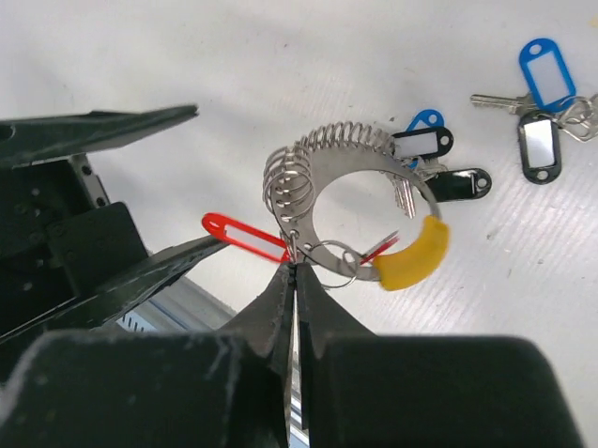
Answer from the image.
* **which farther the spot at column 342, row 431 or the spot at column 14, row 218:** The spot at column 14, row 218
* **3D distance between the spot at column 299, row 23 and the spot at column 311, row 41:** 1.9 cm
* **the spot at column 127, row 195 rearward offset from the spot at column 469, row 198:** 15.7 cm
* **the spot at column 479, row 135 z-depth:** 25.6 cm
